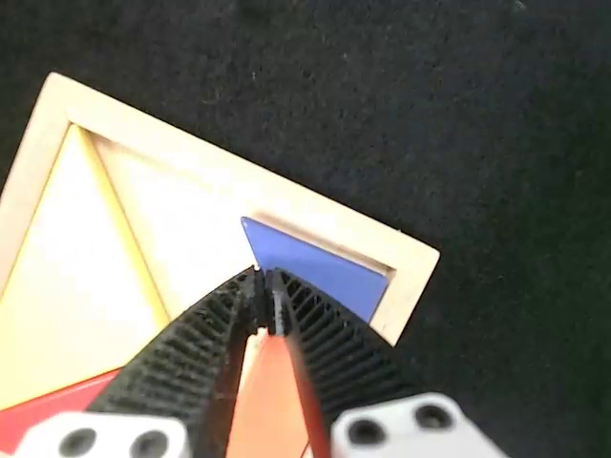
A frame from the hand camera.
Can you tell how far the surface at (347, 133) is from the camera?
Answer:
Around 5.2 inches.
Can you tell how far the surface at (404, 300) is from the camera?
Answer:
Around 5.4 inches.
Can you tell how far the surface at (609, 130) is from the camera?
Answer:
Around 5.4 inches.
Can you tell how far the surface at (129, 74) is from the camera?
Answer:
Around 5.0 inches.
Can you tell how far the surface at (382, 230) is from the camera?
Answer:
Around 5.2 inches.
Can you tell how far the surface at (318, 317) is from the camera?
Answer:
Around 4.3 inches.
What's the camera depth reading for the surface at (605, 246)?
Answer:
Around 5.6 inches.
